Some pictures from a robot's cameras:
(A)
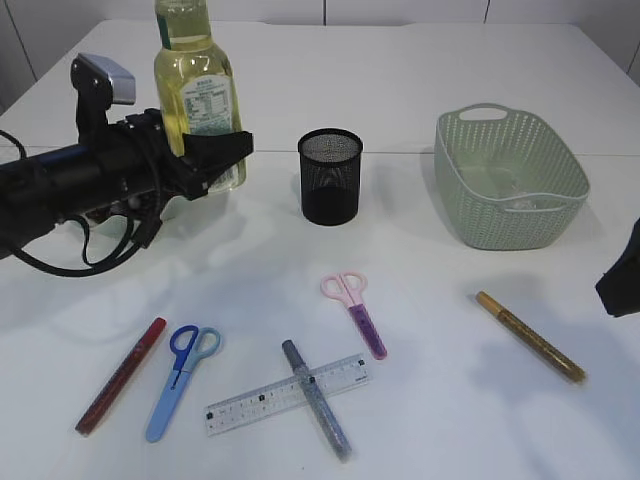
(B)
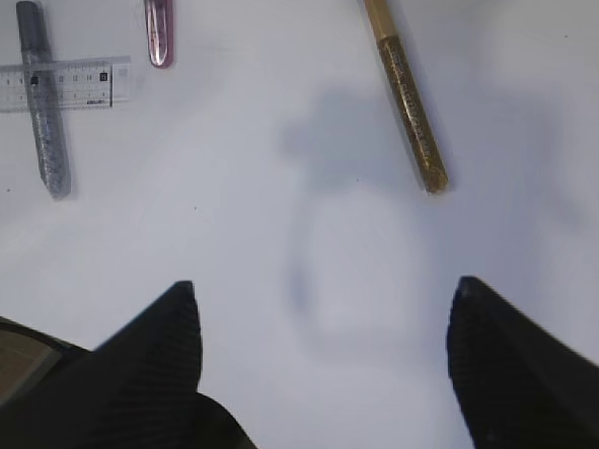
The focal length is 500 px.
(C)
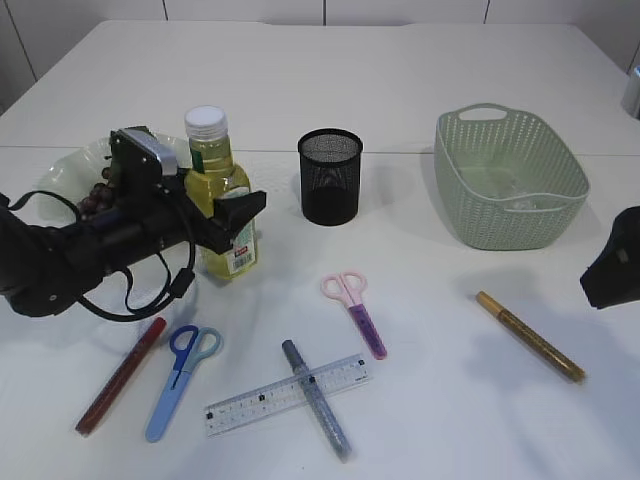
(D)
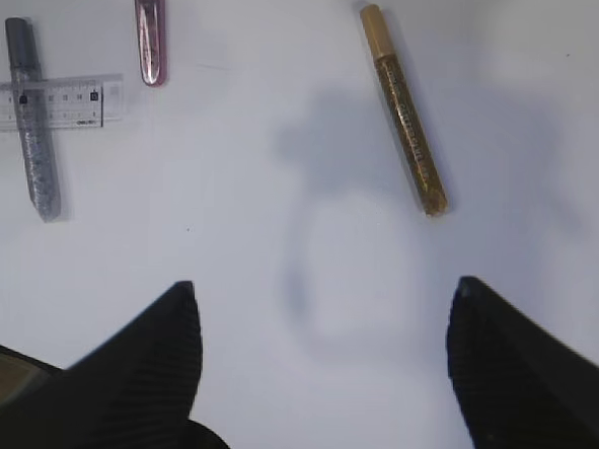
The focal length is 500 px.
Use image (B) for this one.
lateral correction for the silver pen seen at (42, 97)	Left.
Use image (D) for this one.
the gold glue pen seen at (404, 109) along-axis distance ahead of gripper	7.1 inches.
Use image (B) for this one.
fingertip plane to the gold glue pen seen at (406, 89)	7.6 inches.
